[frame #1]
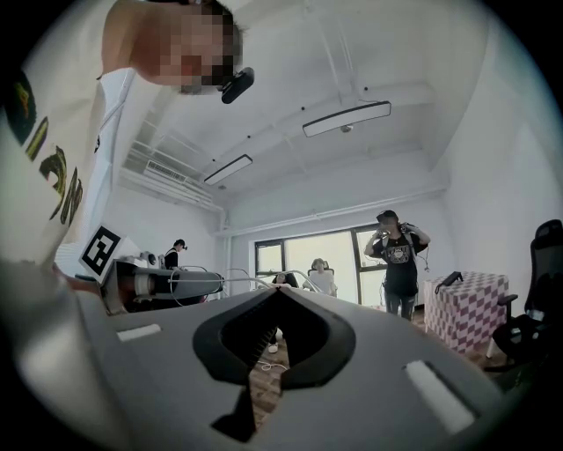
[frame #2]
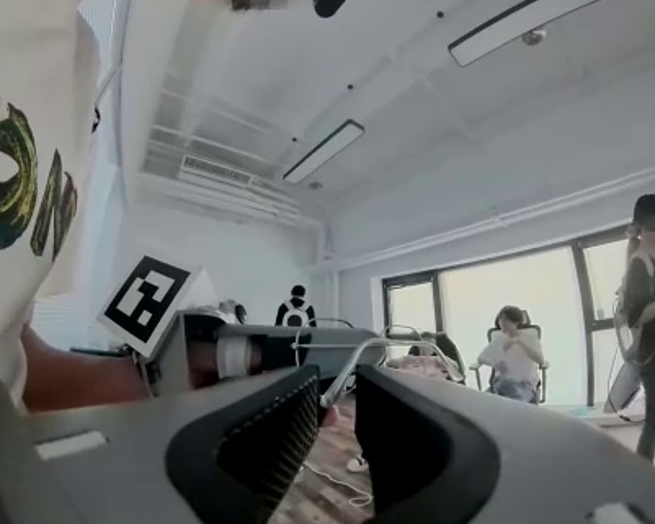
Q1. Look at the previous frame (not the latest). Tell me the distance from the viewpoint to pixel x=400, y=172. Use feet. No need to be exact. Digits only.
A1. 7

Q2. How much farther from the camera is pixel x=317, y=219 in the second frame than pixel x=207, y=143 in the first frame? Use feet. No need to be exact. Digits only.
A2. 7

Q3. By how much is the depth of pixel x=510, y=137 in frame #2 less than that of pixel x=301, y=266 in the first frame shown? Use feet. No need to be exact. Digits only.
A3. 3

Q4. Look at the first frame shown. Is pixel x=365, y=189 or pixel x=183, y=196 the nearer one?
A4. pixel x=365, y=189

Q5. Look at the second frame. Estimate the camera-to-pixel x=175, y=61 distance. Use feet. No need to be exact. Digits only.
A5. 6

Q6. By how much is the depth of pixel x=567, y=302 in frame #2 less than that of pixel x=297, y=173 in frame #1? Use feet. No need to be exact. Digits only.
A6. 5

